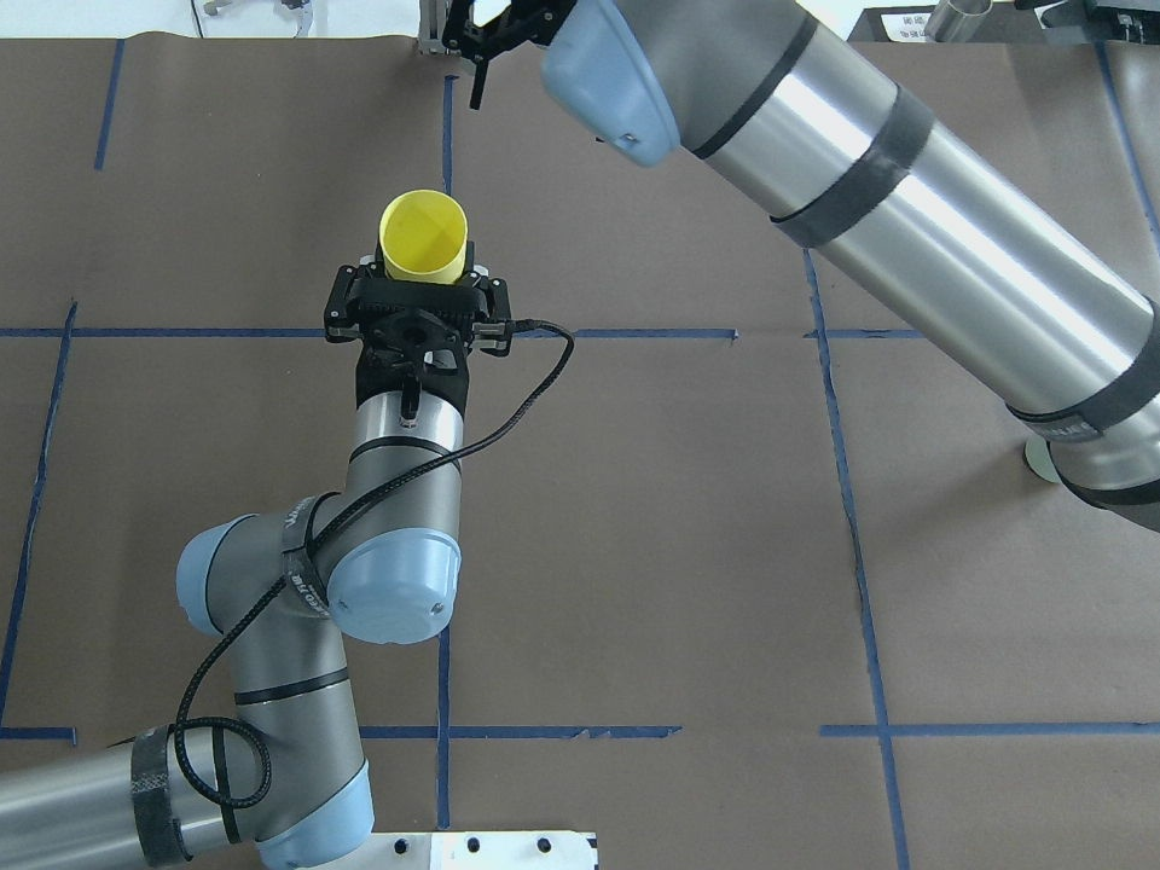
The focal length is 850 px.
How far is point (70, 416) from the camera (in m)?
0.860
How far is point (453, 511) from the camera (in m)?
0.528
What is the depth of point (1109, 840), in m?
0.735
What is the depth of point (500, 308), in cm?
64.4
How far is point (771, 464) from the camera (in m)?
0.852
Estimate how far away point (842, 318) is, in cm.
90.2
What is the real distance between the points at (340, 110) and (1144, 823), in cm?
106.6
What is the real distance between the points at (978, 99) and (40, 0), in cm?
125.6
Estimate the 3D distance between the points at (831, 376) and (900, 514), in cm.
15.7
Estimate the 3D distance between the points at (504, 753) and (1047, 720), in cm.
49.2
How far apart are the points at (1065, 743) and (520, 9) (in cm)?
77.6
